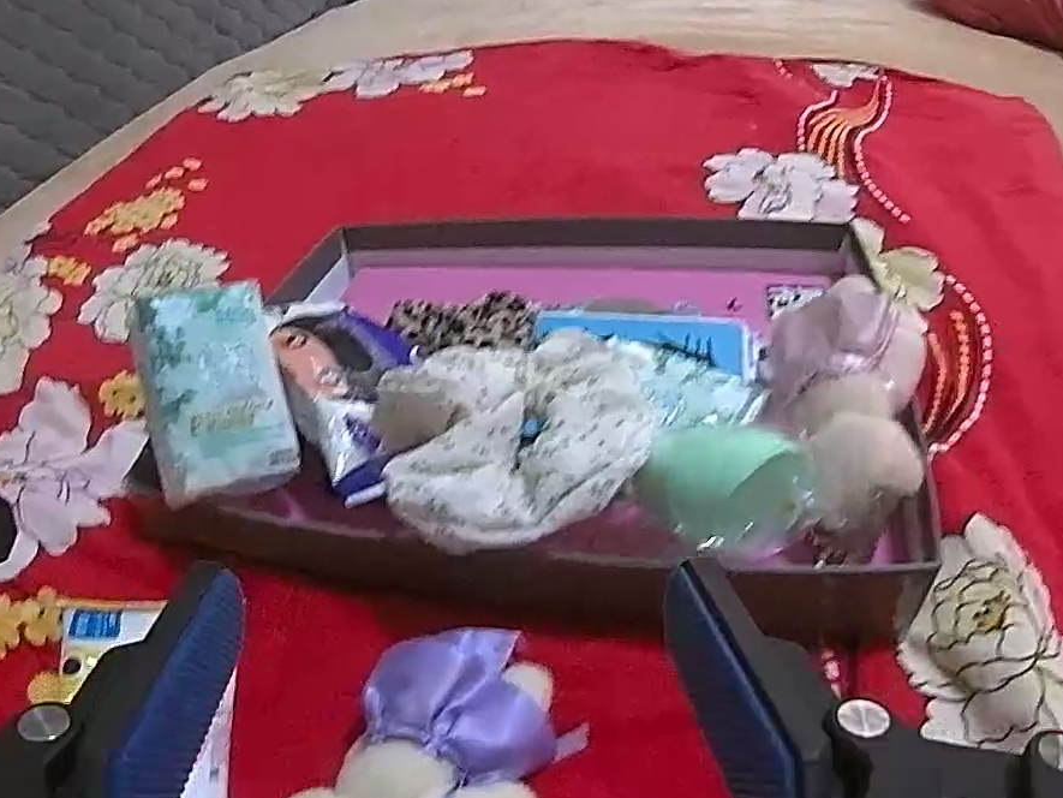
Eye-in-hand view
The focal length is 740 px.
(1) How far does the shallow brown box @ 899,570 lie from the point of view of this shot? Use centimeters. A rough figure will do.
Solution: The depth is 18 centimeters.
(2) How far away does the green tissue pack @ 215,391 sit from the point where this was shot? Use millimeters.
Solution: The depth is 257 millimeters.
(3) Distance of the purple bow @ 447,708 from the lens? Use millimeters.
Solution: Looks like 195 millimeters.
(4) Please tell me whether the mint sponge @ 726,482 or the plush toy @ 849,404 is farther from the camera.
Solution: The plush toy, it's more distant.
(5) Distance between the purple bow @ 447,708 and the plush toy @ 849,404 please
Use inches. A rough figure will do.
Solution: Roughly 6 inches.
